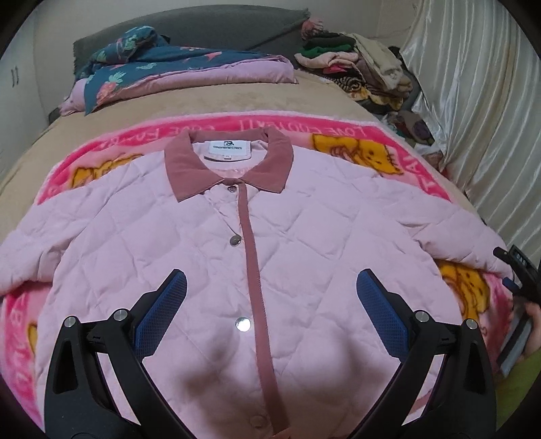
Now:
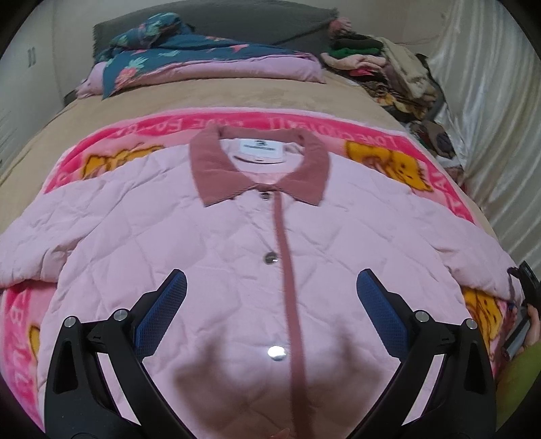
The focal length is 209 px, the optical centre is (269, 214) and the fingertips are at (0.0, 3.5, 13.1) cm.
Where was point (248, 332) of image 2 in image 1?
[215, 304]
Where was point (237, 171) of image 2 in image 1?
[207, 169]
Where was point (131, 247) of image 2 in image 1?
[115, 241]
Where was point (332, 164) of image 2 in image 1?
[294, 155]
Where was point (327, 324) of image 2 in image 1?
[288, 296]
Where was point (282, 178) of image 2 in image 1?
[247, 172]
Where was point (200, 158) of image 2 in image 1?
[173, 160]
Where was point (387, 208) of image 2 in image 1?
[351, 191]
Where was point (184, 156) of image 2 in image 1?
[160, 160]
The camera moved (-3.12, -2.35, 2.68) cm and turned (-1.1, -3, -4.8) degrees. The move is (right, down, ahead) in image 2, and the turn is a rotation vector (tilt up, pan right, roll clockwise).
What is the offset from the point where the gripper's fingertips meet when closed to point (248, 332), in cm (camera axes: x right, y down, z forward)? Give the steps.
Match in image 1: (215, 304)
Lens distortion: too large to triangulate
Depth ≈ 16.1 cm
Right of the camera ≈ -1.9 cm
Down from the camera ≈ 10.3 cm
Offset = (right, down, depth) - fingertips = (-1.9, 10.3, 16.1) - (0.0, 3.5, 13.1) = (-1.9, 6.8, 3.0) cm
Is that point where the fingertips would close? no
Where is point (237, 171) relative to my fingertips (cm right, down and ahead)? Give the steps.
Match in image 1: (207, 169)
Lens distortion: too large to triangulate
Depth ≈ 29.8 cm
Right of the camera ≈ -4.7 cm
Down from the camera ≈ -6.4 cm
Offset = (right, down, depth) - fingertips = (-4.7, -6.4, 29.8) - (0.0, 3.5, 13.1) = (-4.7, -9.9, 16.7) cm
Is that point where the fingertips would close? no
